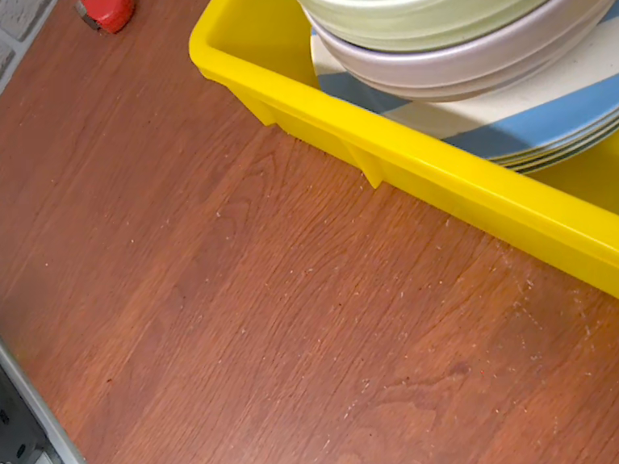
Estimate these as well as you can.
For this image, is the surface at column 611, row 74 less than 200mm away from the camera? no
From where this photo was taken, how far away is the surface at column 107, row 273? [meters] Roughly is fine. 0.43m
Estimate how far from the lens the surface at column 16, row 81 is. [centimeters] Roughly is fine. 58cm
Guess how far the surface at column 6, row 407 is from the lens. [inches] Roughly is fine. 16in
